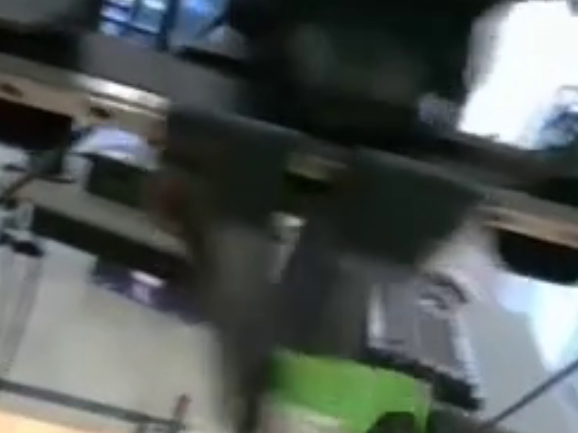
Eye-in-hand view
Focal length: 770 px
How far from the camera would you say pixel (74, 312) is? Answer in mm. 3009
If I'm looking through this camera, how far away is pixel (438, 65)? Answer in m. 0.175
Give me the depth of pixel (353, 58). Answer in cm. 17.1
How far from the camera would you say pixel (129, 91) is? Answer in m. 0.169
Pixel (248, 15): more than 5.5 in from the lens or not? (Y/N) Y
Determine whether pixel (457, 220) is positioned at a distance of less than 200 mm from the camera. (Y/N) Y
